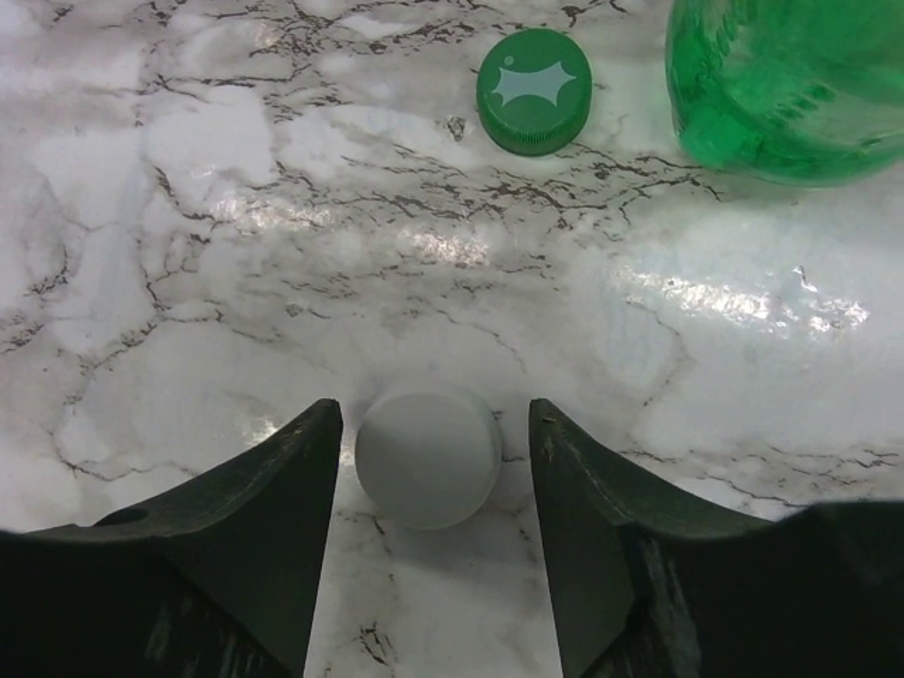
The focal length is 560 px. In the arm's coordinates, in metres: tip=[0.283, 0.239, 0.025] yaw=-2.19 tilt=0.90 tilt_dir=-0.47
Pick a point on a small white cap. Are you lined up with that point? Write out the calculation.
Small white cap: pixel (428, 445)
Going straight down, the gripper lands at: (433, 415)
Offset right in the image ~ 0.000 m
Offset up in the image ~ -0.007 m
Image right, in the arm's axes = (cos(yaw), sin(yaw)) = (cos(-2.19), sin(-2.19)) = (-0.580, -0.814)
Image up, in the arm's axes = (-sin(yaw), cos(yaw)) = (0.814, -0.580)
Move = offset right * image right + offset up * image up = 0.000 * (-0.580, -0.814) + (-0.007) * (0.814, -0.580) = (-0.006, 0.004) m
Target = tip + move = (0.283, 0.239) + (-0.006, 0.004) = (0.277, 0.243) m
Distance to move = sqrt((-0.006)**2 + 0.004**2) = 0.007 m
Lined up (within 0.02 m)? 0.007 < 0.02, so yes
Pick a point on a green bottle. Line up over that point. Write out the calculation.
Green bottle: pixel (786, 88)
Going straight down, the gripper lands at: (433, 415)
Offset right in the image ~ 0.072 m
Offset up in the image ~ 0.061 m
Image right, in the arm's axes = (cos(yaw), sin(yaw)) = (cos(-2.19), sin(-2.19)) = (-0.580, -0.814)
Image up, in the arm's axes = (-sin(yaw), cos(yaw)) = (0.814, -0.580)
Move = offset right * image right + offset up * image up = 0.072 * (-0.580, -0.814) + 0.061 * (0.814, -0.580) = (0.008, -0.094) m
Target = tip + move = (0.283, 0.239) + (0.008, -0.094) = (0.291, 0.145) m
Distance to move = sqrt(0.008**2 + (-0.094)**2) = 0.094 m
Already lined up (within 0.02 m)? 0.094 >= 0.02, so no
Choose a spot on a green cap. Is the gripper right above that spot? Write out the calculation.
Green cap: pixel (534, 81)
Going straight down, the gripper lands at: (433, 415)
Offset right in the image ~ 0.028 m
Offset up in the image ~ 0.084 m
Image right, in the arm's axes = (cos(yaw), sin(yaw)) = (cos(-2.19), sin(-2.19)) = (-0.580, -0.814)
Image up, in the arm's axes = (-sin(yaw), cos(yaw)) = (0.814, -0.580)
Move = offset right * image right + offset up * image up = 0.028 * (-0.580, -0.814) + 0.084 * (0.814, -0.580) = (0.052, -0.072) m
Target = tip + move = (0.283, 0.239) + (0.052, -0.072) = (0.335, 0.167) m
Distance to move = sqrt(0.052**2 + (-0.072)**2) = 0.089 m
Lined up (within 0.02 m)? 0.089 >= 0.02, so no
